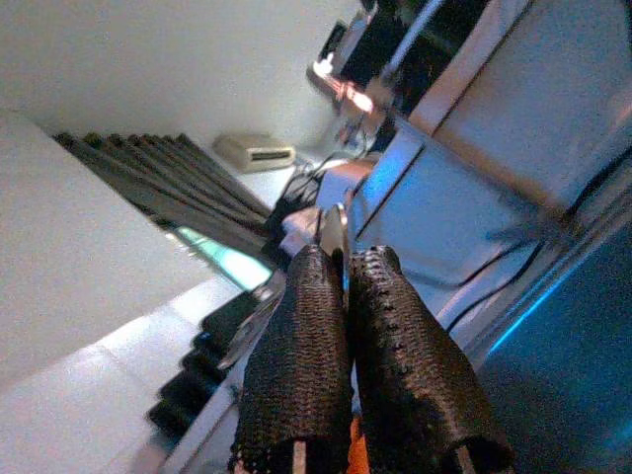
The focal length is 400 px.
Between the spot at <612, 109> and the spot at <315, 302>, the one more in the foreground is the spot at <315, 302>.
The spot at <315, 302> and the spot at <488, 260> are 18.4 inches apart.
The distance between the lens and the spot at <91, 453> is 31.4 inches.
Of the spot at <624, 174> and the spot at <488, 260>, the shallower in depth is the spot at <624, 174>.
Of the spot at <622, 182> and the spot at <343, 340>, the camera is closer to the spot at <343, 340>.
The real-world distance between the spot at <91, 453> and the spot at <622, 182> is approximately 39.9 inches.
The 3D distance between the spot at <624, 174> and the spot at <343, 340> comes to 18.4 inches.
